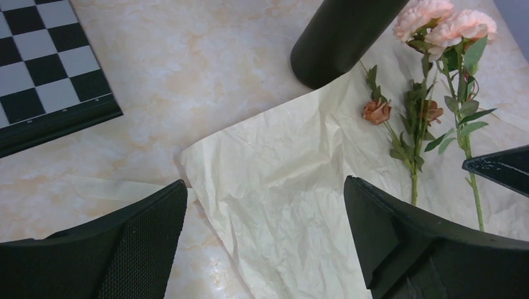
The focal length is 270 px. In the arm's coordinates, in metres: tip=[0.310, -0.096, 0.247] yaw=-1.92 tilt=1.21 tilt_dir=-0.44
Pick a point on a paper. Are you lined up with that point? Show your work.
Paper: pixel (269, 168)
Going straight down, the gripper lands at: (228, 217)
Offset right in the image ≈ 0.052 m
Offset up in the image ≈ 0.067 m
Image right, in the arm's axes = (cos(yaw), sin(yaw)) = (cos(-1.92), sin(-1.92)) = (-0.342, -0.940)
Image up, in the arm's axes = (-sin(yaw), cos(yaw)) = (0.940, -0.342)
Move = offset right × image right + offset up × image up = 0.052 × (-0.342, -0.940) + 0.067 × (0.940, -0.342) = (0.045, -0.072) m
New position = tip + move = (0.310, -0.096) + (0.045, -0.072) = (0.355, -0.168) m
Length of the move = √(0.045² + (-0.072)²) = 0.085 m
Lined up (within 0.02 m)? 0.085 ≥ 0.02, so no
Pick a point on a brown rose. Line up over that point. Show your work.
Brown rose: pixel (377, 109)
Going straight down, the gripper lands at: (228, 217)
Offset right in the image ≈ 0.220 m
Offset up in the image ≈ 0.167 m
Image right, in the arm's axes = (cos(yaw), sin(yaw)) = (cos(-1.92), sin(-1.92)) = (-0.342, -0.940)
Image up, in the arm's axes = (-sin(yaw), cos(yaw)) = (0.940, -0.342)
Move = offset right × image right + offset up × image up = 0.220 × (-0.342, -0.940) + 0.167 × (0.940, -0.342) = (0.082, -0.264) m
New position = tip + move = (0.310, -0.096) + (0.082, -0.264) = (0.392, -0.360) m
Length of the move = √(0.082² + (-0.264)²) = 0.276 m
Lined up before moving (within 0.02 m)? 0.276 ≥ 0.02, so no
